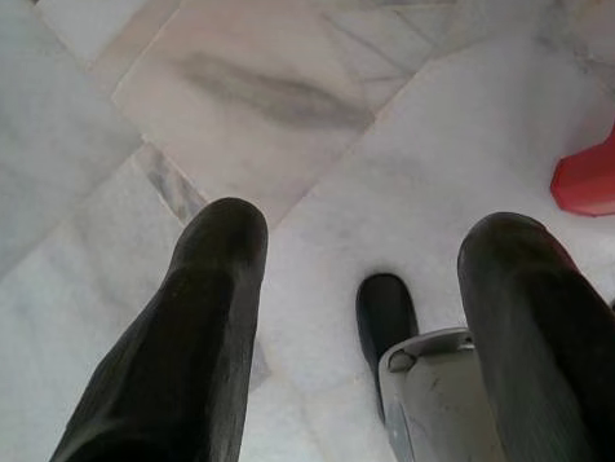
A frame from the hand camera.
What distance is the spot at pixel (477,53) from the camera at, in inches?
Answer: The spot at pixel (477,53) sits about 25.0 in away.
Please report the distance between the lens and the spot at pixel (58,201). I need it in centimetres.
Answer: The depth is 68.1 cm.
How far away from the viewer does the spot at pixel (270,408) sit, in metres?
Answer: Depth: 0.658 m.
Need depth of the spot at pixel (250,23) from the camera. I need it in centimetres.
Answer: About 65.6 cm from the camera.
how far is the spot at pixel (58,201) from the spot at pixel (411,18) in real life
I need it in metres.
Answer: It comes to 0.502 m.
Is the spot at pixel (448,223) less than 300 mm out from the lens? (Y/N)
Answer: N
